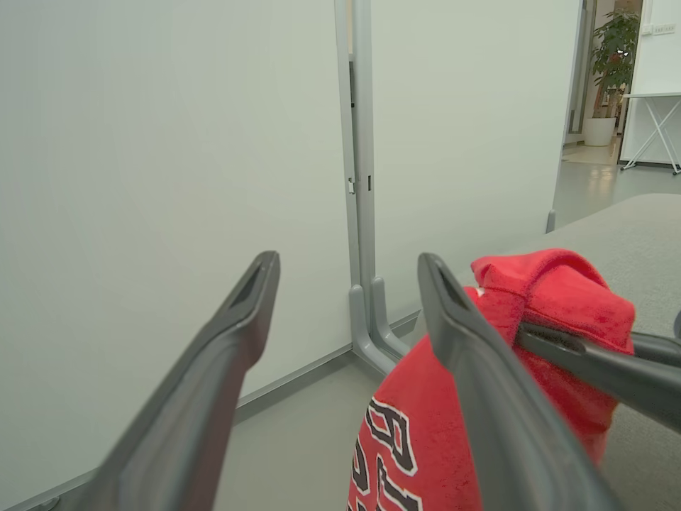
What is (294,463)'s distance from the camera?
2.135ft

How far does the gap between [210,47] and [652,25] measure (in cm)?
348.7

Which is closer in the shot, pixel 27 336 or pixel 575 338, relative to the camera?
pixel 575 338

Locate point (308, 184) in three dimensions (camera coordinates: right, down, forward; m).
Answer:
(-0.062, -0.139, 0.677)

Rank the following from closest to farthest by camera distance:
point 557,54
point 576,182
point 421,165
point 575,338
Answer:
point 575,338 → point 421,165 → point 557,54 → point 576,182

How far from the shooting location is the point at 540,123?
1.080 metres

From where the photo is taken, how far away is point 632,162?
2.918 metres

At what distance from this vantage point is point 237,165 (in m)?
0.584

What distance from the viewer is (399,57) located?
0.709 meters

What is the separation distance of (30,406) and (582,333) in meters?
0.681

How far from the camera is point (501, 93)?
92.8 cm

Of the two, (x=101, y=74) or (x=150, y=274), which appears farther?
(x=150, y=274)

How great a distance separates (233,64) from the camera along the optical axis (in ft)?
1.756

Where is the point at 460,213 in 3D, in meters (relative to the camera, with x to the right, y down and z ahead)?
(0.335, -0.117, 0.967)

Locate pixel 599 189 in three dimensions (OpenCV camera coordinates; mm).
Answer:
(1798, -460, 2370)

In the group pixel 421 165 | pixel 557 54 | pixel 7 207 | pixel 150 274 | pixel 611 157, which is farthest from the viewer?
pixel 611 157

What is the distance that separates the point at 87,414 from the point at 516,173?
120.3cm

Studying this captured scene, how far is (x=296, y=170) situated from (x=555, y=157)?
993 mm

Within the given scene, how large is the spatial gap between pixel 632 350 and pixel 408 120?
72.6 cm

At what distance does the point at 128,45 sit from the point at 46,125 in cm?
14.9

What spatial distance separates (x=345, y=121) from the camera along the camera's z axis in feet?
2.258

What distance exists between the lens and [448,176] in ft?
2.946
